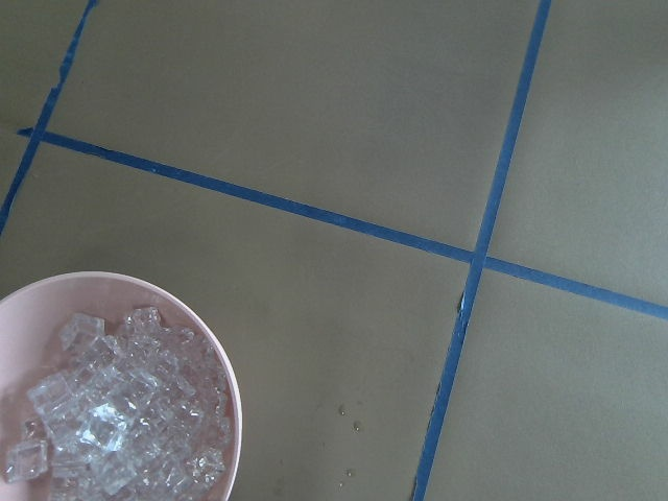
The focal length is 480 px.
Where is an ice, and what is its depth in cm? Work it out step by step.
Pixel: (26, 458)
Edges: (25, 440), (27, 479)
Size in the image = sqrt((27 - 25)**2 + (479 - 440)**2) = 39 px
Real size ~ 2.6 cm
Depth = focal length * real size / size in the image = 480 * 2.6 / 39 = 32.0 cm
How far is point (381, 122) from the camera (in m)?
0.425
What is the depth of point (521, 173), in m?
0.414
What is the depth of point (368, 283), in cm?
40.3
